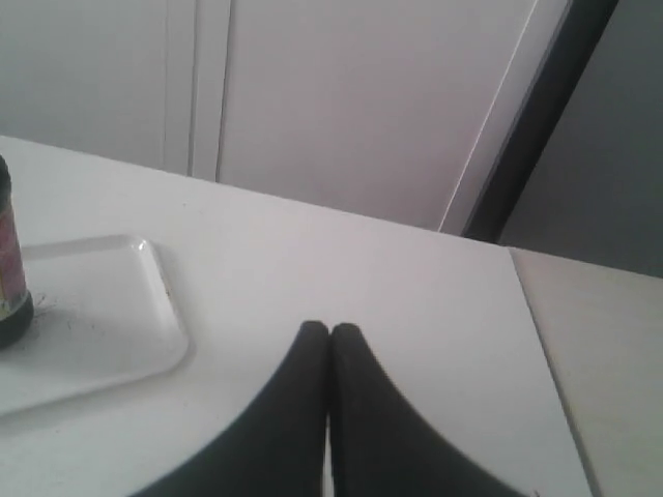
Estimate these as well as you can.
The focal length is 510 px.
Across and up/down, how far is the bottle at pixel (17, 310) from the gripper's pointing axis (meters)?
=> Go 0.258 meters to the left and 0.144 meters down.
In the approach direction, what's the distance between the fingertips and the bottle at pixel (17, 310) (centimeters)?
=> Looks like 28.2 centimeters.
